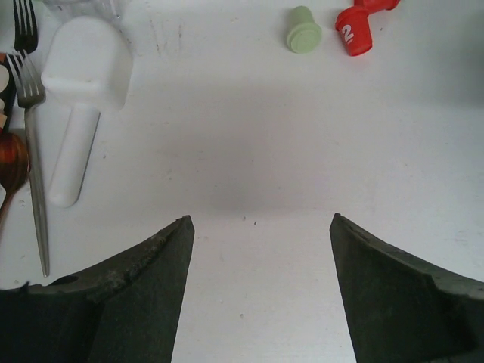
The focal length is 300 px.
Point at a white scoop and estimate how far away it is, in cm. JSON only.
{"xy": [86, 73], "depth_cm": 26.8}
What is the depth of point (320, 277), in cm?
26.9
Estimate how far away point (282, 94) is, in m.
0.317
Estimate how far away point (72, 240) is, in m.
0.270
